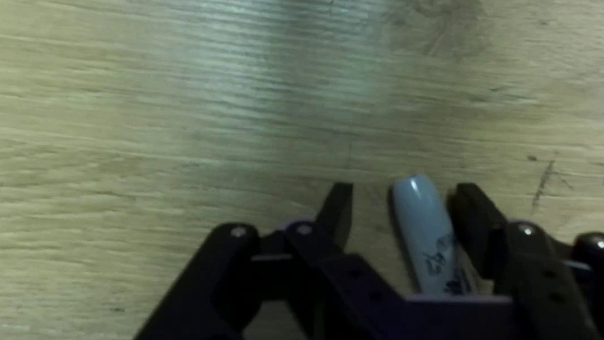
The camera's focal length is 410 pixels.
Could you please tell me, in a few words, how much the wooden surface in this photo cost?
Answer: Sorry, the photo can't show that.
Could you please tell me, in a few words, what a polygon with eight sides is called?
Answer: An octagon.
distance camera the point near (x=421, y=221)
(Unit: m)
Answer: 0.168m.
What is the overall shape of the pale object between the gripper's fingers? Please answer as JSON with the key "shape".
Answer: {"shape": "elongated with a rounded end"}
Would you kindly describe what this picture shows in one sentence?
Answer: A black robotic gripper is positioned around a pale, rounded-ended object with dark markings, which lies on a light wood-grain surface.
